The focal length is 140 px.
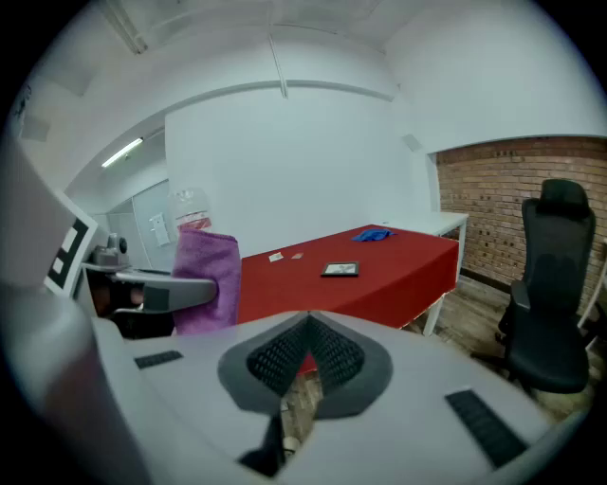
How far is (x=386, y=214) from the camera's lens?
134.4cm

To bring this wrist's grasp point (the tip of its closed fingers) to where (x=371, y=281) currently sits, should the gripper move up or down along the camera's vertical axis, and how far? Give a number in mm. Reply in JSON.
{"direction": "down", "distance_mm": 98}

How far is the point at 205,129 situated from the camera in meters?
0.811

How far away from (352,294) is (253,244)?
0.871 metres

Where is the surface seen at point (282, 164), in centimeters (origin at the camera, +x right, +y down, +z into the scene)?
(-17.9, -59.0, 102.5)

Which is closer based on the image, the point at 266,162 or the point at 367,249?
the point at 367,249

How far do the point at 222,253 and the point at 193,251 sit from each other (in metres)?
0.034

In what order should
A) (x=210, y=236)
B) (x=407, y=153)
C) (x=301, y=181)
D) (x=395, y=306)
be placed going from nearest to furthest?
(x=210, y=236), (x=395, y=306), (x=301, y=181), (x=407, y=153)

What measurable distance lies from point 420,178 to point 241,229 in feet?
6.485

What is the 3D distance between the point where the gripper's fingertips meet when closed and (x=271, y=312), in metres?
0.395

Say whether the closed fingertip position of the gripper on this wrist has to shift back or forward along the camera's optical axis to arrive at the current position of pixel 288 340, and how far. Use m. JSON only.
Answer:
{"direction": "back", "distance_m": 0.026}

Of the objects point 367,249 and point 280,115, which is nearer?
point 367,249

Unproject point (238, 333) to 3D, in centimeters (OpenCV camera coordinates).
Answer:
(-3.7, 5.2, 6.8)

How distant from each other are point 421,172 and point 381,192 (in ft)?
2.249

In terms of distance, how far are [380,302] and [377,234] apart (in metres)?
0.618

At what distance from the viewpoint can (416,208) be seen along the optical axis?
142.2cm

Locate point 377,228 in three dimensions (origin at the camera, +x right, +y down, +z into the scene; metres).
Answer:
(0.610, -0.099, 1.128)

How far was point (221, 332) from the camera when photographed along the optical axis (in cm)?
6.6

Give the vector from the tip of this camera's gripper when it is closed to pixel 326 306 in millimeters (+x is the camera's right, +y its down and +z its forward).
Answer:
(73, 151, 310)

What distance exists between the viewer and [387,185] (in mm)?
1287

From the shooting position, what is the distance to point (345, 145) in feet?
3.657

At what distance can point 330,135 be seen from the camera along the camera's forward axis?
1.066 meters

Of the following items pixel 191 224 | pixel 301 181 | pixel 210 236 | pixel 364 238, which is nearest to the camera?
pixel 210 236

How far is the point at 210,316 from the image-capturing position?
125 mm

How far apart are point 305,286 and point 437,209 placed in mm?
1875

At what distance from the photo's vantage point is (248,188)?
3.290 feet

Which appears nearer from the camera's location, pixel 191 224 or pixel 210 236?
pixel 210 236
